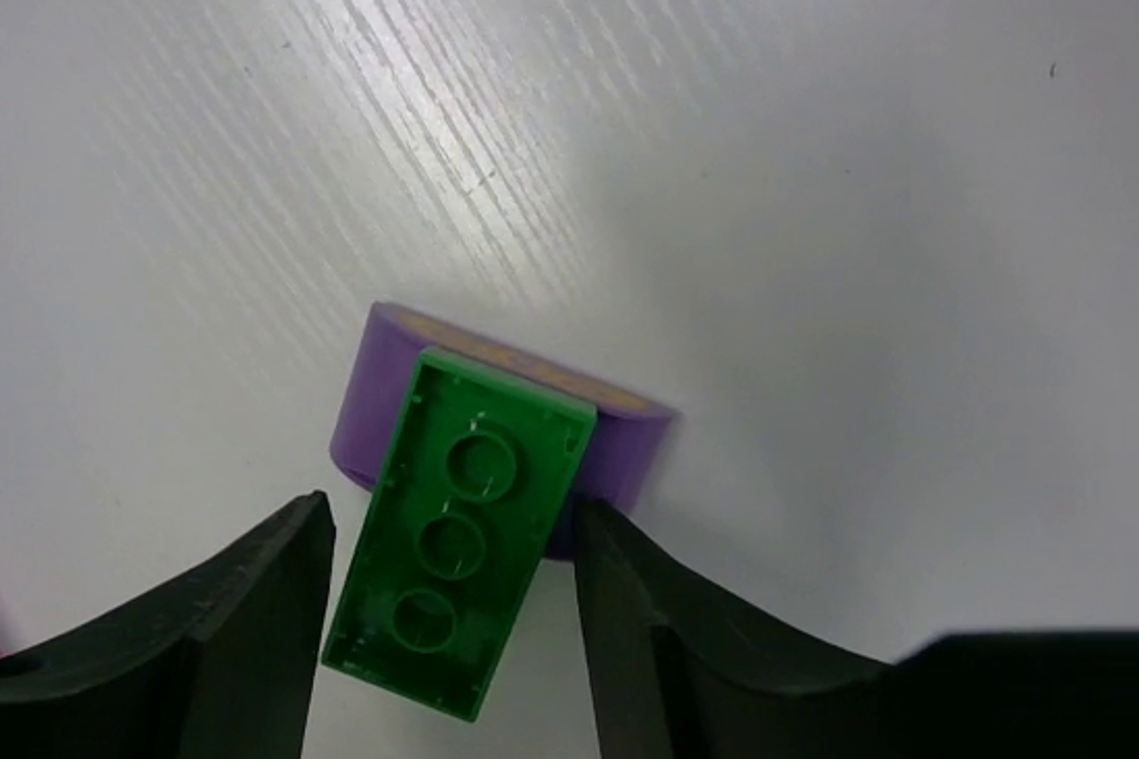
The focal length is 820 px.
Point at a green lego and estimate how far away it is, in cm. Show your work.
Position in the image: (486, 451)
Endpoints: (372, 503), (536, 564)
Size in pixels = sqrt((536 - 372)^2 + (564 - 503)^2) = 175 px
Real size: about 3.0 cm
Depth = focal length * real size / size in pixels = 820 * 3.0 / 175 = 14.1 cm
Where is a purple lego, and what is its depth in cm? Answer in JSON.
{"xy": [633, 424], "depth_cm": 14.7}
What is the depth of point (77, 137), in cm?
16.7
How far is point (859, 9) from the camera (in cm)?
14.1
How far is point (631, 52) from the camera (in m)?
0.148
